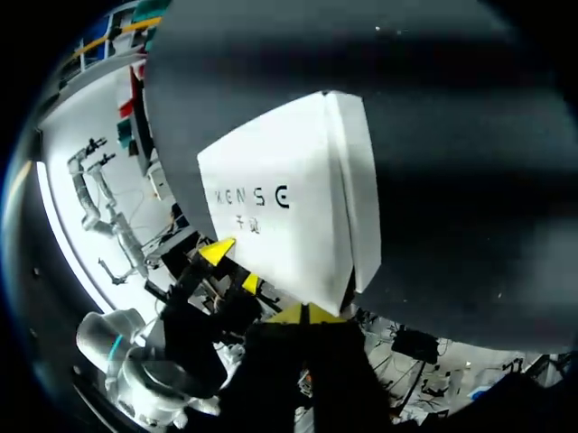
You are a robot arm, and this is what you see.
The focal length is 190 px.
Depth estimate for the box @ x=279, y=207, please. Reply in plain English.
Answer:
Roughly 5.2 in from the viewpoint.
Given the surface at x=260, y=227 and the surface at x=314, y=82, return the one closer to the camera. Reply in plain English.
Answer:
The surface at x=314, y=82 is nearer the lens.
Is the surface at x=366, y=241 in front of the surface at x=228, y=354, as seen from the camera? Return a boolean.
Answer:
true
From the camera, how far is the surface at x=303, y=269? Reply in plain English.
Answer:
The camera is 5.3 in from the surface at x=303, y=269.
